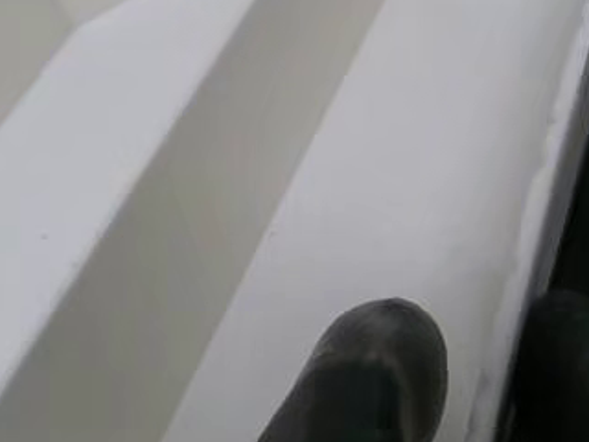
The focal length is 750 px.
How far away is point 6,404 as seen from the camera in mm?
106

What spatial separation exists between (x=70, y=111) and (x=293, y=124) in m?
0.066

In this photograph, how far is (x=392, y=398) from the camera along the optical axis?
0.227 ft

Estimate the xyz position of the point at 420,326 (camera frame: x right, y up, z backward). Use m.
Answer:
(0.014, -0.012, -0.084)

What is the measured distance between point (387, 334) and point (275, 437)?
1.7cm

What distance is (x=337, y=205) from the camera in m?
0.157

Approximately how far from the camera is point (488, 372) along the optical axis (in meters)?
0.086

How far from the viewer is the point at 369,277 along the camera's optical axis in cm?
14.5

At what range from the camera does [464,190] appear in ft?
0.500

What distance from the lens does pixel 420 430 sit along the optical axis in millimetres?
75

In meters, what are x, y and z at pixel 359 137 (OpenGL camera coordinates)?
(0.015, 0.019, -0.169)

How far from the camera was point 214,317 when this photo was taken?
0.143 meters

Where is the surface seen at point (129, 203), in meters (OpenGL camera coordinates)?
(-0.028, 0.003, -0.134)

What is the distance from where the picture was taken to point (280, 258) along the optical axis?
0.150 m
